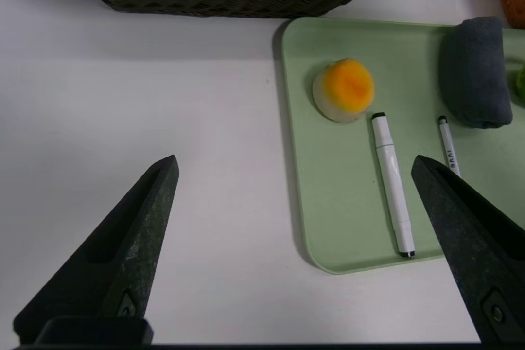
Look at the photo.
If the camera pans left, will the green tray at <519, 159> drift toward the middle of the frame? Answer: no
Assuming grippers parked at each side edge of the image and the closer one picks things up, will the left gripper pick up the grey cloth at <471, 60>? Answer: no
